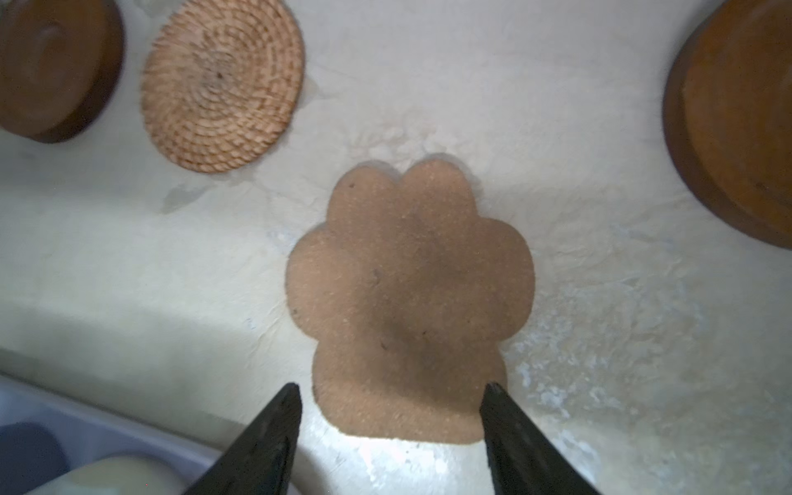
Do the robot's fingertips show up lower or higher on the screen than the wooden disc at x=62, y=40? Lower
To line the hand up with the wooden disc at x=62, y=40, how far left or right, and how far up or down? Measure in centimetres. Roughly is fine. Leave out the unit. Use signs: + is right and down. (-22, -12)
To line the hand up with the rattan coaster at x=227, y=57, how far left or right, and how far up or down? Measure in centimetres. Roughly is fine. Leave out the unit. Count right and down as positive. (-9, -11)
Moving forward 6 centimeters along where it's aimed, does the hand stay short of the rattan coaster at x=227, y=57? Yes
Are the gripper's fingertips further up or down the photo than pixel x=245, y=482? Up
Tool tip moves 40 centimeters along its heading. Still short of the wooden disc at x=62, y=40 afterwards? No
